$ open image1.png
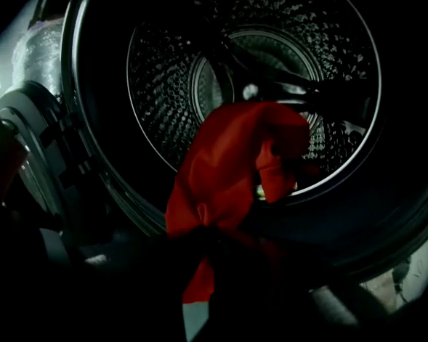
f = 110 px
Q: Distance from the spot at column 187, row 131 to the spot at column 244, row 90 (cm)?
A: 28.9
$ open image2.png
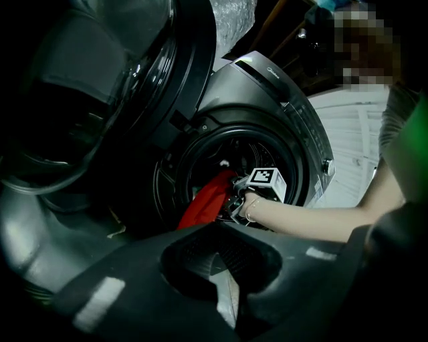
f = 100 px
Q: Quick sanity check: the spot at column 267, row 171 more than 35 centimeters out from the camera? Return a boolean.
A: False
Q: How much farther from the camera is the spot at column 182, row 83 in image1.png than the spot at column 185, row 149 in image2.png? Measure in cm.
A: 9.8
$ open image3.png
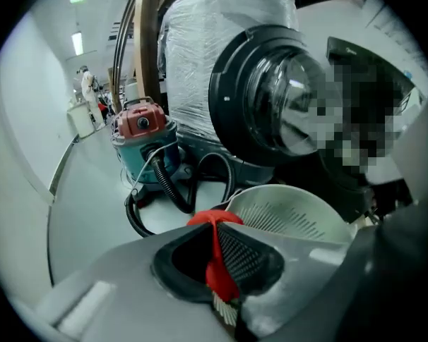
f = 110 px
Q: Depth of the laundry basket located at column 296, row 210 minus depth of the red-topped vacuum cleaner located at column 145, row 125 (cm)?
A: -8.2
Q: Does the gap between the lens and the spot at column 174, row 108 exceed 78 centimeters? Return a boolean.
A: False
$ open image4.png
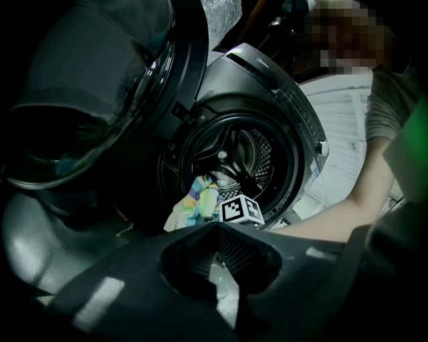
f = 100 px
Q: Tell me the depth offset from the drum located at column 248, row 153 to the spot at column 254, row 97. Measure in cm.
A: -51.6
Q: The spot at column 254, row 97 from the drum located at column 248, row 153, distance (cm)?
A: 54.0
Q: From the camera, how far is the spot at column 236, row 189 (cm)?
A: 77.1
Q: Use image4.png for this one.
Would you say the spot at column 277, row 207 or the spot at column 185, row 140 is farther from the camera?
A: spot at column 277, row 207
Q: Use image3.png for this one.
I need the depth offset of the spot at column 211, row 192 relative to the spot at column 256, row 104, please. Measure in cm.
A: 35.6
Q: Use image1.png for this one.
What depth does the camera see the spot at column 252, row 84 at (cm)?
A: 36.4
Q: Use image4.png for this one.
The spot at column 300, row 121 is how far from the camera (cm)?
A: 24.7
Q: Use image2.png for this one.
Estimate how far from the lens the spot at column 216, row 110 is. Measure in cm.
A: 21.7
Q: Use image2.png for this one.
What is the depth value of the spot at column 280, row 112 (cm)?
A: 21.5
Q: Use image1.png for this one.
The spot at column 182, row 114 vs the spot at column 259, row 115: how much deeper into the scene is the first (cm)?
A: 28.5
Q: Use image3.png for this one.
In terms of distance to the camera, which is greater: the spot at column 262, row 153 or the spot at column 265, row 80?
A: spot at column 262, row 153
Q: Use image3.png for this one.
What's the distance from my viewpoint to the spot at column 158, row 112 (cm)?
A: 35.8
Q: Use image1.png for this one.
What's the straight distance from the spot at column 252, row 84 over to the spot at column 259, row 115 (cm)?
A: 39.6
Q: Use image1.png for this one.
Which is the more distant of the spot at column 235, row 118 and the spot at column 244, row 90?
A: spot at column 244, row 90
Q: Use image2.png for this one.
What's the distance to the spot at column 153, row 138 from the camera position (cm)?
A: 16.2
